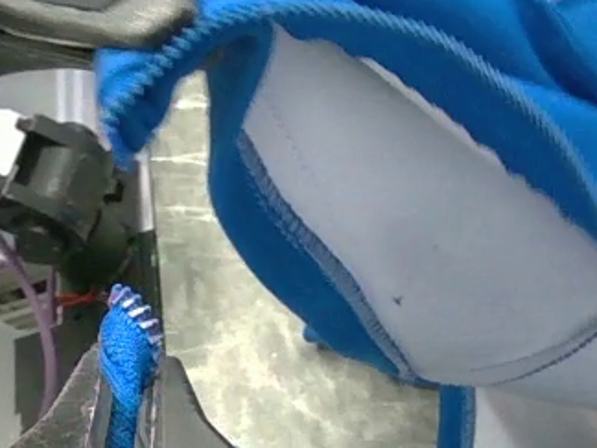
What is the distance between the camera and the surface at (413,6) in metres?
About 0.194 m.
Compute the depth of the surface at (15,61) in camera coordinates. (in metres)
About 0.206 m.
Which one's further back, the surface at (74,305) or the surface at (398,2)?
The surface at (74,305).
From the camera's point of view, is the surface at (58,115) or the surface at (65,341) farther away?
The surface at (58,115).
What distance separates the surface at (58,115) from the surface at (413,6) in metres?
About 0.604 m.
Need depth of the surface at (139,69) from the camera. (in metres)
About 0.154 m.
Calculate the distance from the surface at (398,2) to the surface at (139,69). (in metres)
About 0.070 m.
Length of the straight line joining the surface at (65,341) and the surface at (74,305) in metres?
About 0.030 m.
